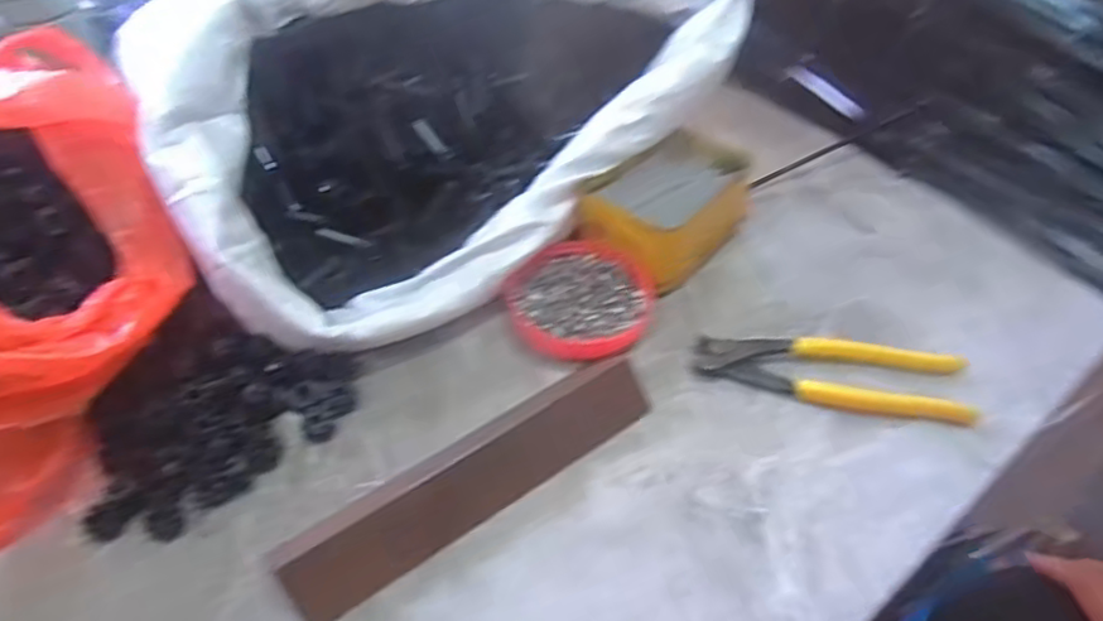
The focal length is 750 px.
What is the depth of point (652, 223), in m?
0.500
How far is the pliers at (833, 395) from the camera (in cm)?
45.6
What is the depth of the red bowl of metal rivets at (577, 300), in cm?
48.3
